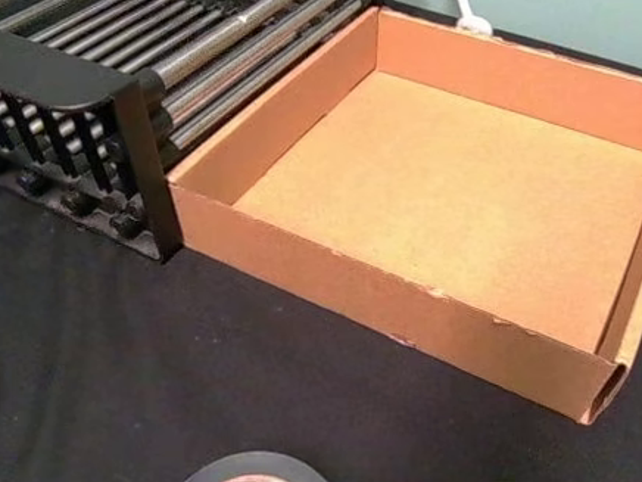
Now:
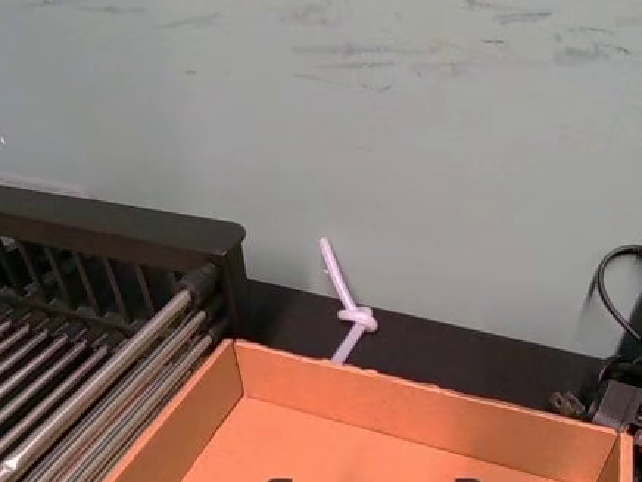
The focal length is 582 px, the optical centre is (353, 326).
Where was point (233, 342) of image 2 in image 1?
[378, 10]
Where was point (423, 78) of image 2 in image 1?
out of view
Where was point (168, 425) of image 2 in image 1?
[331, 54]
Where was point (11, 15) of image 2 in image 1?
out of view
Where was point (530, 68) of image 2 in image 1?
out of view
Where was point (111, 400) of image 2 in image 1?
[297, 14]
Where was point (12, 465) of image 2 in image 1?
[244, 21]
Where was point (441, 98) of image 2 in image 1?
out of view
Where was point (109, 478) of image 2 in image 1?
[293, 74]
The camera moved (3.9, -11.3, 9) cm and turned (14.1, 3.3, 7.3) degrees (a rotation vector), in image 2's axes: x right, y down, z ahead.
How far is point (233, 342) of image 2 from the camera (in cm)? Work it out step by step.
Match in image 1: (378, 10)
Lens distortion: small
With the camera's turn undone = (378, 10) rotated by (-14.1, -3.3, -7.3) degrees = (316, 178)
Disparity in y = 178 - 342 = -164 px
Pixels from centre = 178 - 326 = -148 px
Depth = (focal length · move down - pixels from centre · move ahead) / disparity = (582 · (-11.3) - (-148) · 9) / (-164) = (-6576.6 - (-1332)) / (-164) = -5244.6 / (-164) = 32.0 cm
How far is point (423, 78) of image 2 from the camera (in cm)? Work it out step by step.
Match in image 1: out of view, so can't triangulate
Estimated depth ≈ 30.4 cm
